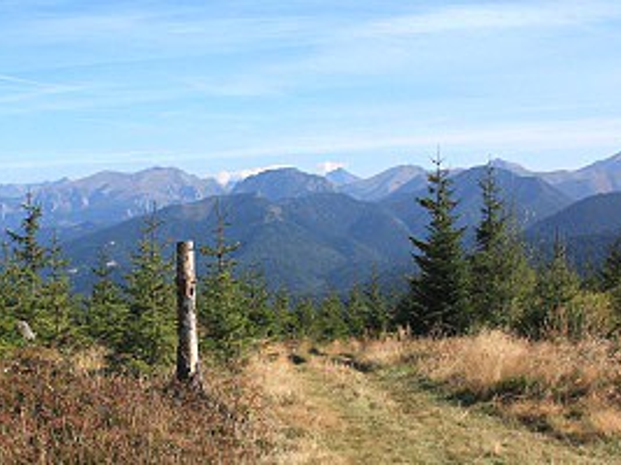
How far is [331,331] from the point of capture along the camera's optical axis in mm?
34439

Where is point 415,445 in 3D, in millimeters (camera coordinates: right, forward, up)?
(1510, 10757, -3139)

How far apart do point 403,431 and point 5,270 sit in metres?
15.7

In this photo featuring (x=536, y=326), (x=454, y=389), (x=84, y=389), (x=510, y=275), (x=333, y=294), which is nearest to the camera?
(x=84, y=389)

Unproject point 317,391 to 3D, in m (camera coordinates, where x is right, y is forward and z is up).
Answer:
(0.11, 14.42, -3.20)

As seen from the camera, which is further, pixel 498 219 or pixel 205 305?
pixel 498 219

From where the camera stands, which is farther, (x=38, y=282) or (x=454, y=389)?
(x=38, y=282)

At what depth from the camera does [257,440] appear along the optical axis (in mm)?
10273

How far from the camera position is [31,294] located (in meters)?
23.1

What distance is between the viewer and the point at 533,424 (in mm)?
11935

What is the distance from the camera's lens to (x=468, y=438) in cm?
1111

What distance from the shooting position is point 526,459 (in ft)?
33.0

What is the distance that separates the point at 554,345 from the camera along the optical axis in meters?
17.4

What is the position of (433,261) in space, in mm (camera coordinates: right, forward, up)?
(4514, 27309, -1085)

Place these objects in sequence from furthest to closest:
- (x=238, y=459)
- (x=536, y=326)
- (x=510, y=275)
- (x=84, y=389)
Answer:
(x=510, y=275), (x=536, y=326), (x=84, y=389), (x=238, y=459)

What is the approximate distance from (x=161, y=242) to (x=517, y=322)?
11.2m

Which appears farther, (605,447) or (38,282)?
(38,282)

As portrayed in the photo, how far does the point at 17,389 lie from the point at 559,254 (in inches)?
863

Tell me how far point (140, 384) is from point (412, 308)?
58.2ft

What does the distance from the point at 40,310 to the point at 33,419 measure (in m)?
11.4

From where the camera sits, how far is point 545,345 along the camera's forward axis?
56.0ft

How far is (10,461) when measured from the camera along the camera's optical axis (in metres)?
8.41

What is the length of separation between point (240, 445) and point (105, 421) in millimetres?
1974
